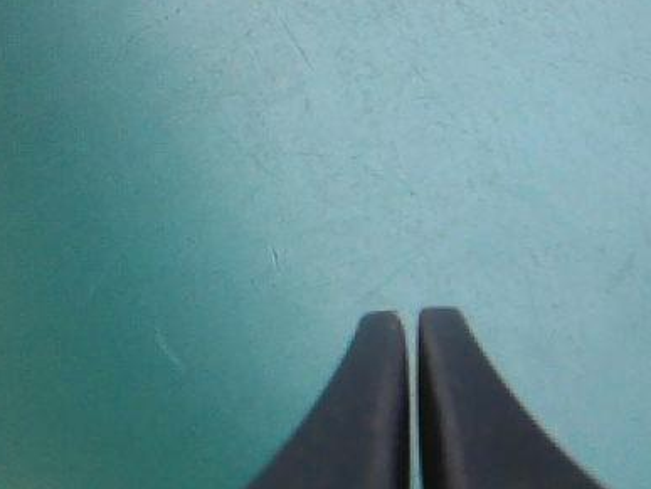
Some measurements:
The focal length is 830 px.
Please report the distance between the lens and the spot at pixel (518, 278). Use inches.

13.3 inches

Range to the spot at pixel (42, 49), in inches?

14.9 inches

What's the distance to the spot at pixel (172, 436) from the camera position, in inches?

13.0 inches

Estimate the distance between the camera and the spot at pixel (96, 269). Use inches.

13.8 inches

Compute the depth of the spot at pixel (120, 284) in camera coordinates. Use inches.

13.7 inches

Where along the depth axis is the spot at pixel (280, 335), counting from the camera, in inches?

13.3 inches

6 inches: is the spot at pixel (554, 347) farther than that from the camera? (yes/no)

yes

